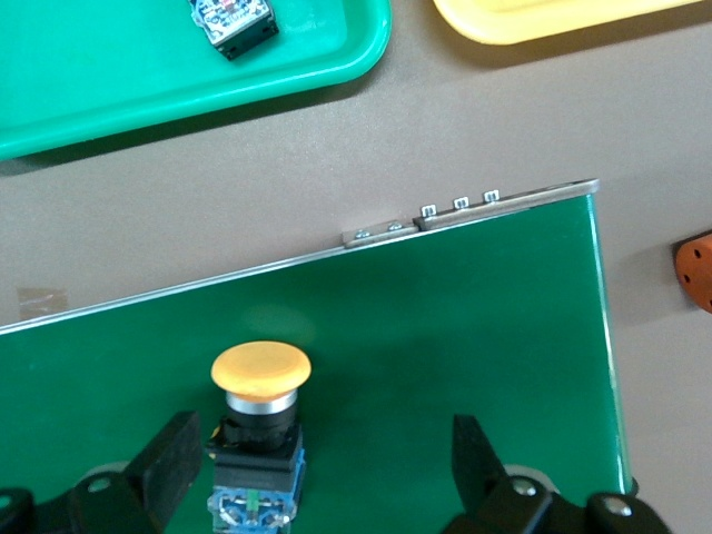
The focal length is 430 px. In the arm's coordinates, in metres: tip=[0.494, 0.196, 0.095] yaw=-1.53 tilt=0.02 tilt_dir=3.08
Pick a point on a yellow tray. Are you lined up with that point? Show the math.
Yellow tray: pixel (485, 21)
Going straight down, the gripper lands at: (334, 390)
Gap right in the image ≈ 0.075 m
Gap up in the image ≈ 0.171 m
Image right, in the arm's axes = (cos(yaw), sin(yaw)) = (cos(-1.53), sin(-1.53)) = (0.041, -0.999)
Image up, in the arm's axes = (-sin(yaw), cos(yaw)) = (0.999, 0.041)
Move = gap right × image right + gap up × image up = 0.075 × (0.041, -0.999) + 0.171 × (0.999, 0.041) = (0.174, -0.068) m
Target = tip + move = (0.494, 0.196) + (0.174, -0.068) = (0.668, 0.128) m
Length of the move = √(0.174² + (-0.068)²) = 0.187 m
Lined up (within 0.02 m)? 0.187 ≥ 0.02, so no
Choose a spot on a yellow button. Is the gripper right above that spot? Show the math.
Yellow button: pixel (258, 372)
Going straight down, the gripper lands at: (334, 390)
Gap right in the image ≈ -0.029 m
Gap up in the image ≈ 0.017 m
Image right, in the arm's axes = (cos(yaw), sin(yaw)) = (cos(-1.53), sin(-1.53)) = (0.041, -0.999)
Image up, in the arm's axes = (-sin(yaw), cos(yaw)) = (0.999, 0.041)
Move = gap right × image right + gap up × image up = -0.029 × (0.041, -0.999) + 0.017 × (0.999, 0.041) = (0.016, 0.030) m
Target = tip + move = (0.494, 0.196) + (0.016, 0.030) = (0.510, 0.226) m
Length of the move = √(0.016² + 0.030²) = 0.034 m
Lined up (within 0.02 m)? 0.034 ≥ 0.02, so no
